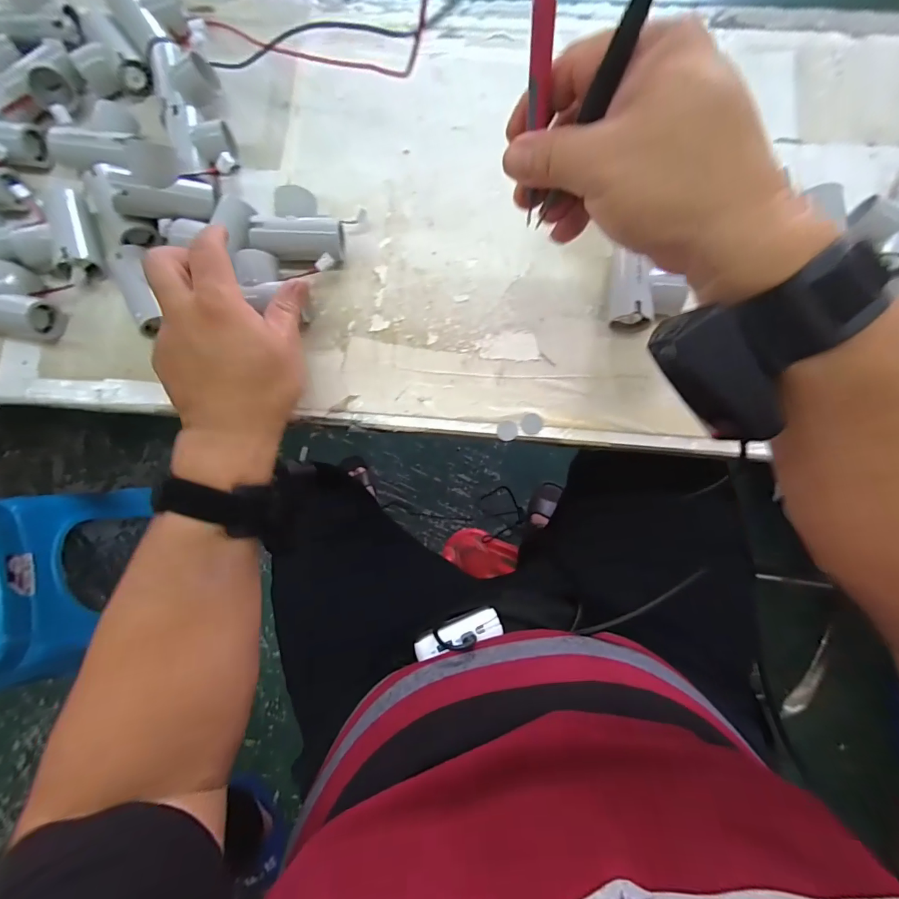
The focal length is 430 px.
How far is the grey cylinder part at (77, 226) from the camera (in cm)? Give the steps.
Edges: (65, 185), (82, 279)
Actual size ≈ 8.4 cm
Size in the image = sqrt((82 - 65)^2 + (279 - 185)^2) = 96 px
Depth = focal length * actual size / size in the image = 430 * 8.4 / 96 = 37.6 cm
